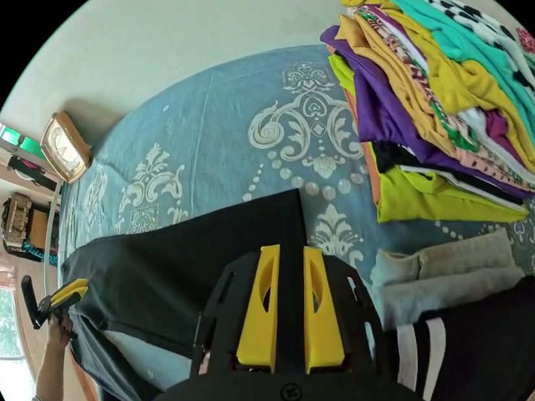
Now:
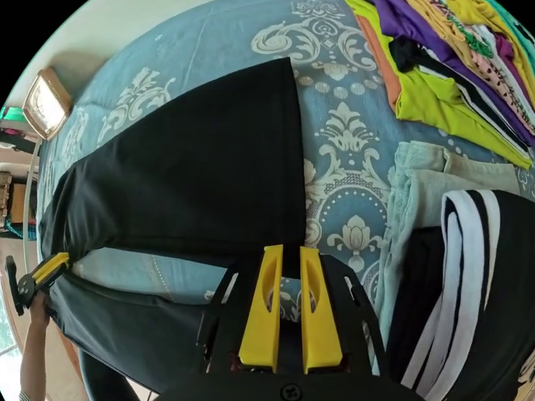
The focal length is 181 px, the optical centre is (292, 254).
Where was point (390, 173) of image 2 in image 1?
[372, 274]
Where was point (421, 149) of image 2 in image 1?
[394, 264]
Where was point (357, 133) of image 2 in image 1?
[343, 237]
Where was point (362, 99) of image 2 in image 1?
[349, 198]
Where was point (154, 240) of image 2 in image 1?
[178, 320]
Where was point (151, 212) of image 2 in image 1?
[174, 297]
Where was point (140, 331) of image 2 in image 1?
[164, 385]
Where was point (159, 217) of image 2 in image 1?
[181, 303]
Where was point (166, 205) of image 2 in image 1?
[186, 294]
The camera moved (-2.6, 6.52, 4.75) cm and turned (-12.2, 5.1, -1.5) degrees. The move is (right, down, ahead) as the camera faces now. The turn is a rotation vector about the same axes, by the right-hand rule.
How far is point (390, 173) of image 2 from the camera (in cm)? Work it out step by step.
Same point in image 1: (372, 274)
Lens distortion: too large to triangulate
Depth ≈ 16.5 cm
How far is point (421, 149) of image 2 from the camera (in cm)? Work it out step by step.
Same point in image 1: (394, 264)
Lens distortion: too large to triangulate
Depth ≈ 11.3 cm
